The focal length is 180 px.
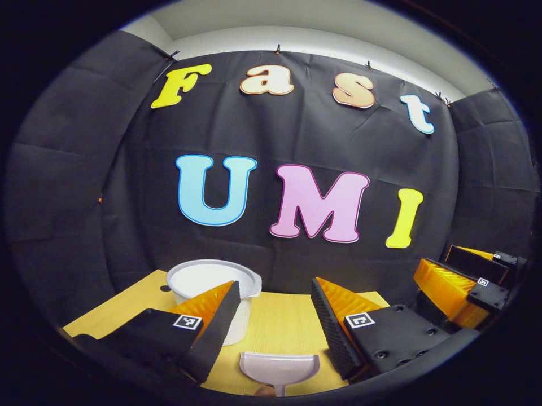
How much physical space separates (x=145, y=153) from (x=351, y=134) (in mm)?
612

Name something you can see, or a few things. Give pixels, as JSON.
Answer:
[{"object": "wooden desktop", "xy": [278, 319]}, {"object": "pale lilac dustpan", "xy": [280, 367]}, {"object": "white garbage bin", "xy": [210, 280]}]

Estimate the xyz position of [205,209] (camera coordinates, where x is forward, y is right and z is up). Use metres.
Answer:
(0.464, -0.177, -0.019)

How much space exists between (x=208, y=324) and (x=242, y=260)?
42.4cm

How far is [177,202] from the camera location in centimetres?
46.8

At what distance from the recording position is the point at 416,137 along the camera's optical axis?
39.3 centimetres

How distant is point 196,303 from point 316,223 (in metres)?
0.40

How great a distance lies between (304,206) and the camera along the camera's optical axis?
45.9 cm

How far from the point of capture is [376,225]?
1.465 feet

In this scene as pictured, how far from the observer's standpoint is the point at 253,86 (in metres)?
0.41

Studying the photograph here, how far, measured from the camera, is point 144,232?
492mm

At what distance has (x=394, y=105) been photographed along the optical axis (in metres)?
0.39

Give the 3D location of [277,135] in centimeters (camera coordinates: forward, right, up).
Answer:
(43.1, 1.6, 19.7)

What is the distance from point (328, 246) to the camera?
0.47m

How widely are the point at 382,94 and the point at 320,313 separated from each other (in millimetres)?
650
